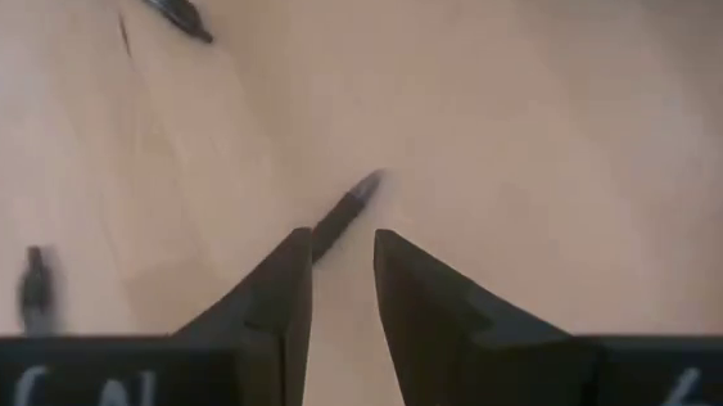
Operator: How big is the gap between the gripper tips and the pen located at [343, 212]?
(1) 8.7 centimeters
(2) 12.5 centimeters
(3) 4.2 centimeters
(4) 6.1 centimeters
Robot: 1
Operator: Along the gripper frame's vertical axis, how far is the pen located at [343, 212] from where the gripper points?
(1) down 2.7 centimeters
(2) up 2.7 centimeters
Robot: 1
